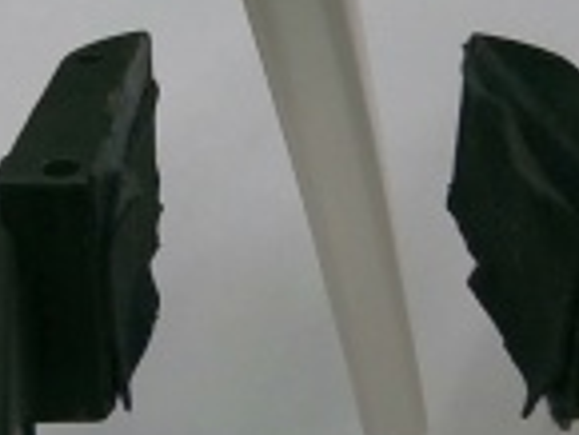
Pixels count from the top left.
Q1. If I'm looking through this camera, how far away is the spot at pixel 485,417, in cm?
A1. 23 centimeters.

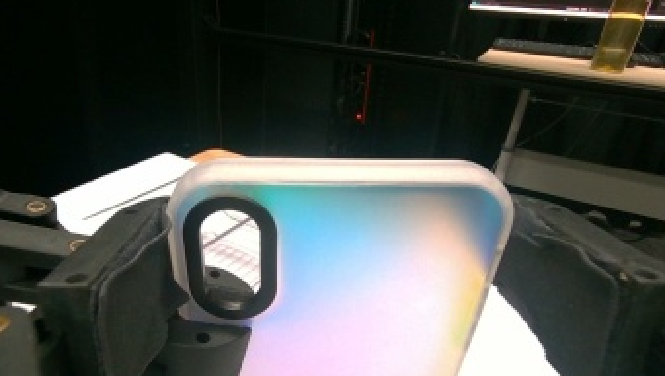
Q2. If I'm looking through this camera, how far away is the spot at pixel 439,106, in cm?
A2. 168 centimeters.

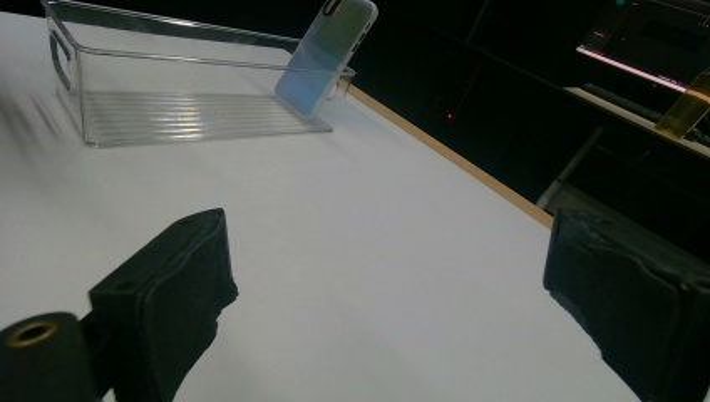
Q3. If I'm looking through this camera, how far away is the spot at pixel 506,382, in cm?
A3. 22 centimeters.

